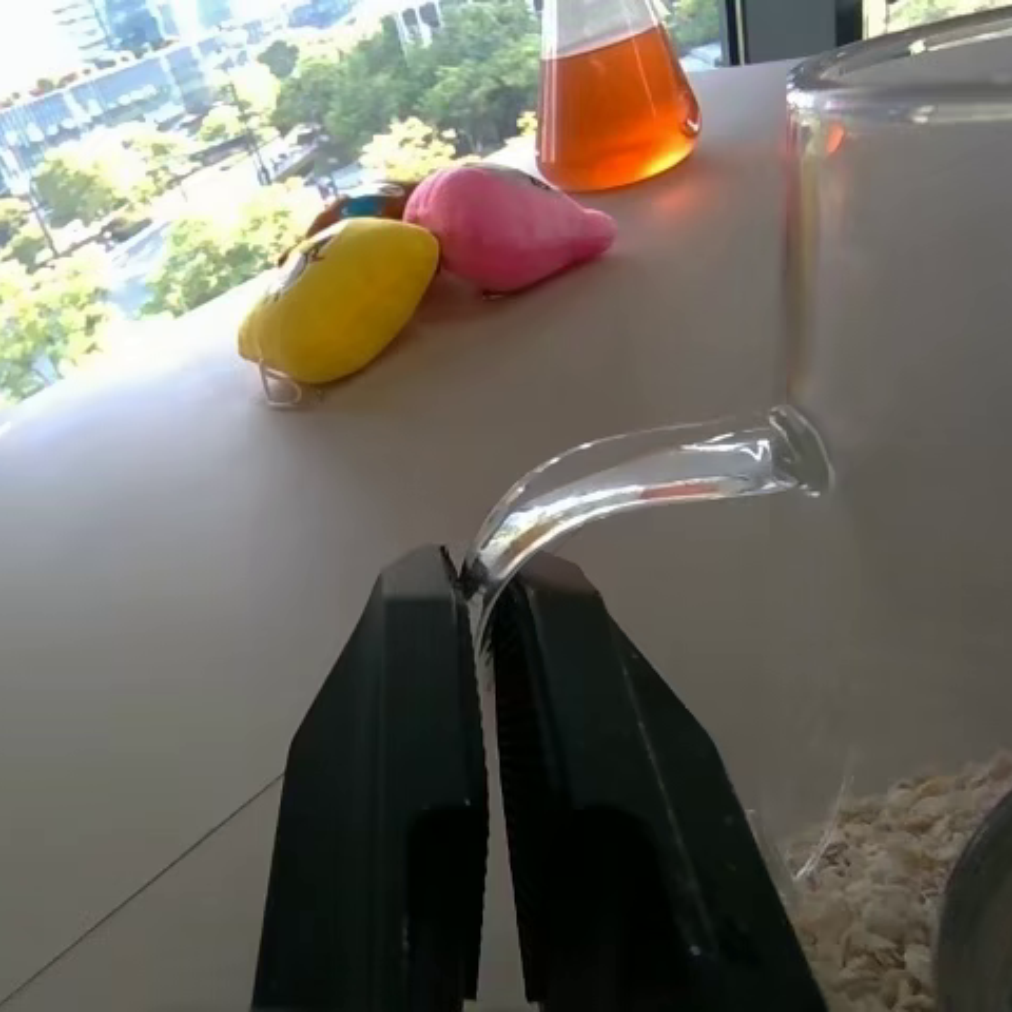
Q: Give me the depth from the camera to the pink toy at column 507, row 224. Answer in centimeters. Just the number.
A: 38.3
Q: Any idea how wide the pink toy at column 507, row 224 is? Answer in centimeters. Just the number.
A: 5.7
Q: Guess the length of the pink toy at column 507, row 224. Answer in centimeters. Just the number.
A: 8.3
